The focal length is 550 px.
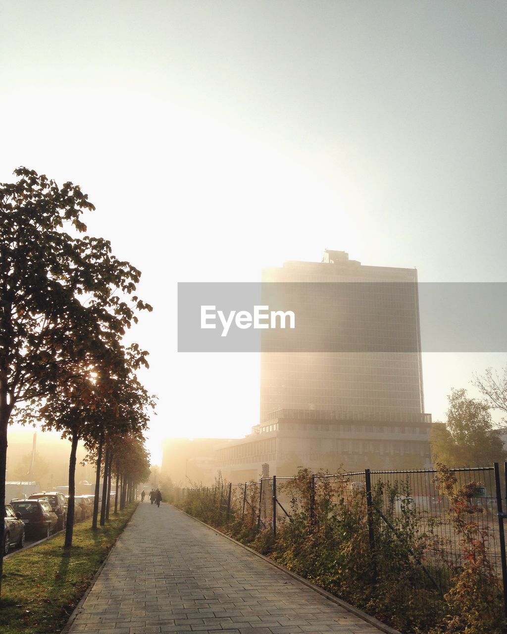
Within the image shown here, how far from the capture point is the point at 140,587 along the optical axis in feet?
33.2

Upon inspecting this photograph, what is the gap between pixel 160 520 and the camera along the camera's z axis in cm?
3164

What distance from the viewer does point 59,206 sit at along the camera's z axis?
31.6ft

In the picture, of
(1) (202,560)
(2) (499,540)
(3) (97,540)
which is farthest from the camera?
(3) (97,540)

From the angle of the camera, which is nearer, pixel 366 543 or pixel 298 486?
pixel 366 543

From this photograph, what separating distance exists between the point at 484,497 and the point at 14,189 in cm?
878

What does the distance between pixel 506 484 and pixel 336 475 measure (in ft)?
17.8

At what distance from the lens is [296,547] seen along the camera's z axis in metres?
13.1

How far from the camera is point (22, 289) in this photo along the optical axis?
28.9ft

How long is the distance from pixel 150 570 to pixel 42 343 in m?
6.11

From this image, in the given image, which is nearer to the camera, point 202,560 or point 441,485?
point 441,485

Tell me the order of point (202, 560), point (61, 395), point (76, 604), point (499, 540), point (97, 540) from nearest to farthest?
point (499, 540) < point (76, 604) < point (61, 395) < point (202, 560) < point (97, 540)

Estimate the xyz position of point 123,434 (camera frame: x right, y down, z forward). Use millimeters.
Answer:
(-3829, 3464, 16078)

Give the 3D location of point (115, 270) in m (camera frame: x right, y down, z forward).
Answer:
(-2.45, -0.82, 9.67)

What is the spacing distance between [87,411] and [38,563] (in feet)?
14.3

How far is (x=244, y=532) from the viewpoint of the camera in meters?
19.1

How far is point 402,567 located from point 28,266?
24.8ft

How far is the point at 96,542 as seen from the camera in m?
18.5

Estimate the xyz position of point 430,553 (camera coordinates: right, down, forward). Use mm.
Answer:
(2628, 3520, 8125)

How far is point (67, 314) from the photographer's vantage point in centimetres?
890

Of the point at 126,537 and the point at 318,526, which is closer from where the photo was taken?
the point at 318,526

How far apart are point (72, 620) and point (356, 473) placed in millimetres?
5431

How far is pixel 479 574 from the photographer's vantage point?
6.70 m
